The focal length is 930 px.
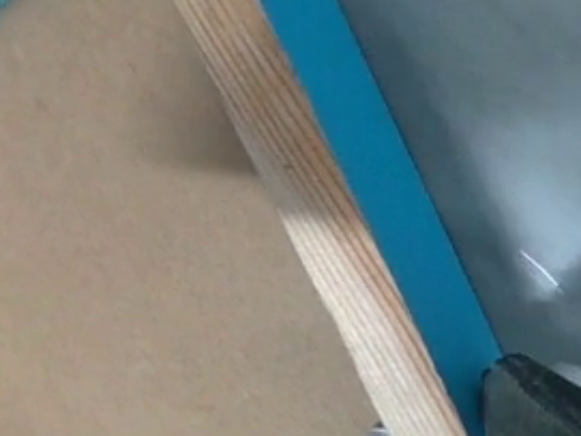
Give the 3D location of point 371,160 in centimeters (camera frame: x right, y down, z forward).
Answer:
(1.2, -0.9, 14.8)

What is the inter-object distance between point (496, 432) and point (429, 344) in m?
0.017

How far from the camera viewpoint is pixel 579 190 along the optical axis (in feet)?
0.478

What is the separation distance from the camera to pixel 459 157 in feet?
0.509

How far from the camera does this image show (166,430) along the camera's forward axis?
0.684ft

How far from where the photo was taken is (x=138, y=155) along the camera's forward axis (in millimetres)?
181

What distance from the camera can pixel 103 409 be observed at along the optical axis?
21.9cm

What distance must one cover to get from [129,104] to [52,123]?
2.4cm

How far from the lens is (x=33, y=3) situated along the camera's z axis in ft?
0.597

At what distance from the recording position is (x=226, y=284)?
0.181 m

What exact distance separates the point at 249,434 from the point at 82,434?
0.188ft

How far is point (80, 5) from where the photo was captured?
17.5 cm

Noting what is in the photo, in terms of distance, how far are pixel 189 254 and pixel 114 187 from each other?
0.070 ft

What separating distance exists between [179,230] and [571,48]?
8.1cm

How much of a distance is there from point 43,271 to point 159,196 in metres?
0.047

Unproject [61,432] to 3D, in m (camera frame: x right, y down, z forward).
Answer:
(-0.059, 0.055, 0.233)

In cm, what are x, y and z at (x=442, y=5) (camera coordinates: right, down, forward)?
(2.3, -3.3, 14.7)

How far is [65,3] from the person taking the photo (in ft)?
0.583
